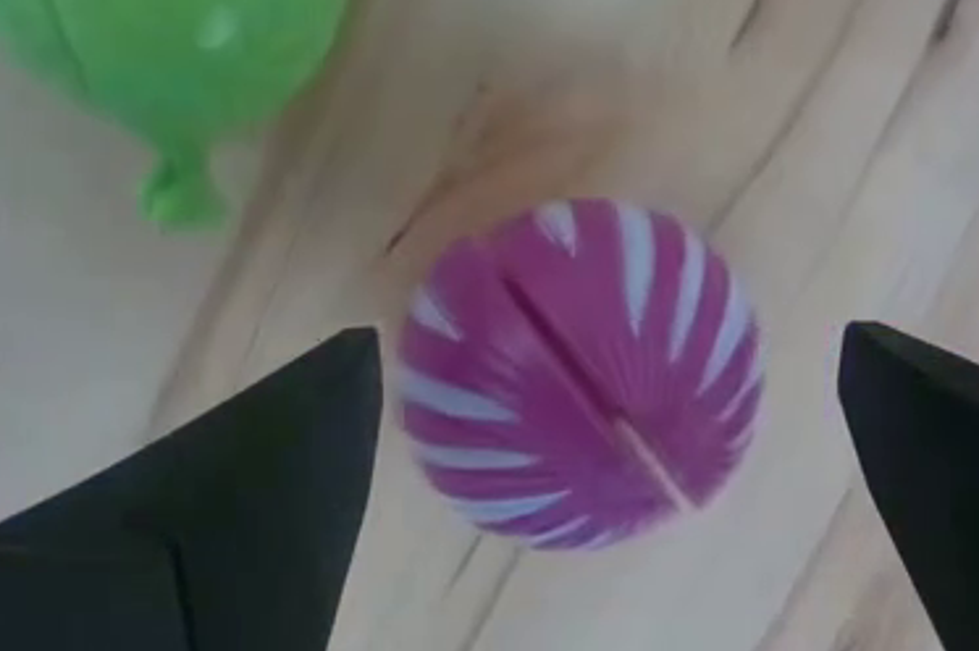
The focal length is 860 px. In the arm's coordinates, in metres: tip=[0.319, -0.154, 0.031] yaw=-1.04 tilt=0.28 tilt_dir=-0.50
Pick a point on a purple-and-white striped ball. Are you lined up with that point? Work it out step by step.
Purple-and-white striped ball: pixel (578, 334)
Going straight down, the gripper lands at: (612, 351)
Error right in the image ≈ -0.004 m
Error up in the image ≈ 0.003 m
Image right, in the arm's axes = (cos(yaw), sin(yaw)) = (cos(-1.04), sin(-1.04)) = (0.506, -0.862)
Image up, in the arm's axes = (-sin(yaw), cos(yaw)) = (0.862, 0.506)
Move = error right × image right + error up × image up = -0.004 × (0.506, -0.862) + 0.003 × (0.862, 0.506) = (0.001, 0.005) m
Target = tip + move = (0.319, -0.154) + (0.001, 0.005) = (0.320, -0.149) m
Length of the move = √(0.001² + 0.005²) = 0.005 m
Lined up (within 0.02 m)? 0.005 < 0.02, so yes
